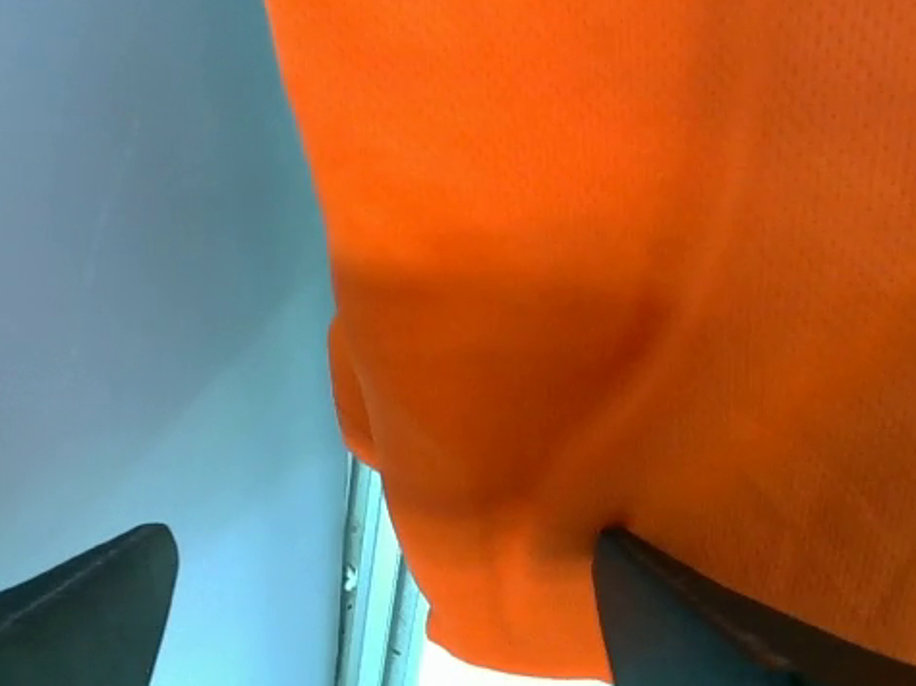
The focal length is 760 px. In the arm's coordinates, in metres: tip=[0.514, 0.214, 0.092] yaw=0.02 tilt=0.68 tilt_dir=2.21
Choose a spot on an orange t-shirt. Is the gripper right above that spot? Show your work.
Orange t-shirt: pixel (671, 265)
Spot straight below the gripper: (401, 524)
Error right in the picture ≈ 0.047 m
Error up in the picture ≈ 0.055 m
Picture right, in the arm's axes = (cos(yaw), sin(yaw)) = (cos(0.02), sin(0.02)) = (1.000, 0.020)
Picture up, in the arm's axes = (-sin(yaw), cos(yaw)) = (-0.020, 1.000)
Move = error right × picture right + error up × picture up = 0.047 × (1.000, 0.020) + 0.055 × (-0.020, 1.000) = (0.046, 0.056) m
Goal = tip + move = (0.514, 0.214) + (0.046, 0.056) = (0.560, 0.270) m
Distance to move = √(0.046² + 0.056²) = 0.072 m
Lined up (within 0.02 m)? 0.072 ≥ 0.02, so no
